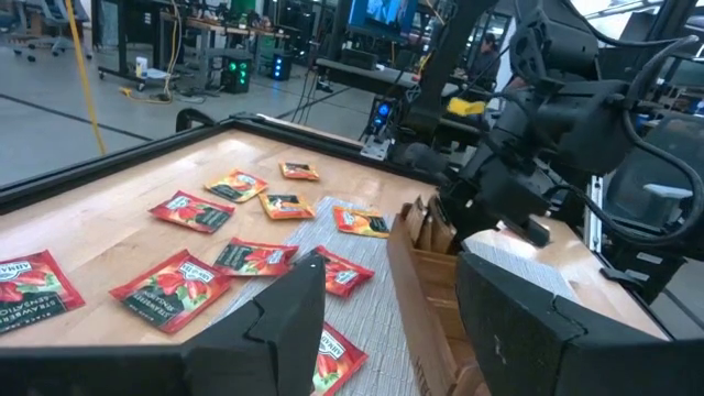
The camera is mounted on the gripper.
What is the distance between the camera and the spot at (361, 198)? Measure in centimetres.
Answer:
Its depth is about 57.4 cm.
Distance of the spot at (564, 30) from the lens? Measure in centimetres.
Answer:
Estimated at 33.6 cm.
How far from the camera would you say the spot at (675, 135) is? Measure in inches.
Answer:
It's about 40.5 in away.
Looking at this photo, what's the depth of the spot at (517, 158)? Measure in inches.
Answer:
The camera is 13.8 in from the spot at (517, 158).
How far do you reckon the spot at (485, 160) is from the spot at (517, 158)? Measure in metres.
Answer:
Around 0.031 m, point to point.
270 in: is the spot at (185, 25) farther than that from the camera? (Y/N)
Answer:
N
